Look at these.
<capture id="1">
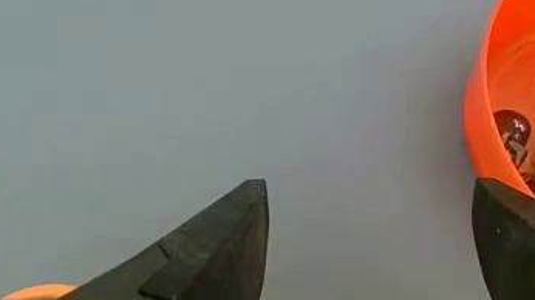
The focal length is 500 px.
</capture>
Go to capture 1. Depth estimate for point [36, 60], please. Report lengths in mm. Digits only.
202

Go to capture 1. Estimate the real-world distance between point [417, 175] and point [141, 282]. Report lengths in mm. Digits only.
140

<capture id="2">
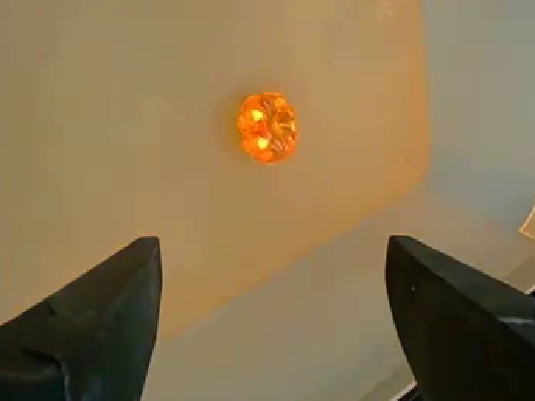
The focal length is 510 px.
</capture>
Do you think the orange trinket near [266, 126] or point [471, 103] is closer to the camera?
orange trinket near [266, 126]

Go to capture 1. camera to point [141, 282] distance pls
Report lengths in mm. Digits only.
65

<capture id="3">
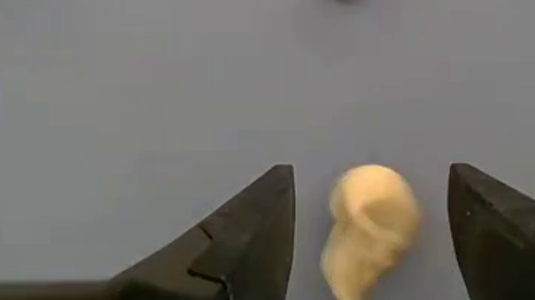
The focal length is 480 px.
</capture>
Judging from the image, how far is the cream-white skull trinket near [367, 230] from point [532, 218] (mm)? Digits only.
47

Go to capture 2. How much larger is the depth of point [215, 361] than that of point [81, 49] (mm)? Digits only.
45

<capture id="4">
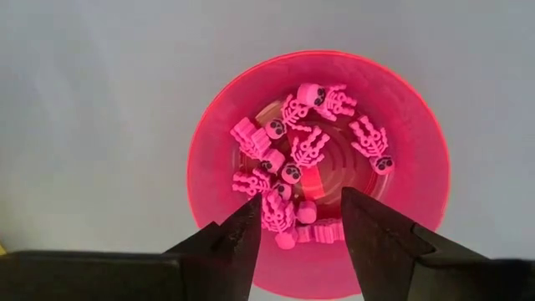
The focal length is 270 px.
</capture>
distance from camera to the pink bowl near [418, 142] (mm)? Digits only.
128

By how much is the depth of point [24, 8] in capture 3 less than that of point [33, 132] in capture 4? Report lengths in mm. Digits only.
25

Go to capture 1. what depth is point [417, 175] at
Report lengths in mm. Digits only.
185

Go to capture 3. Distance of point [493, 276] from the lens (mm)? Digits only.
85

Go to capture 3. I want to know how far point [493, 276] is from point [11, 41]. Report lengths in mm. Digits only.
148

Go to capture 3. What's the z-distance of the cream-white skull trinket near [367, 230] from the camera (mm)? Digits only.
116

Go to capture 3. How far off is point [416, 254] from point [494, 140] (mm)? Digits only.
41

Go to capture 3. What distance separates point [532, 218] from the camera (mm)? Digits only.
73

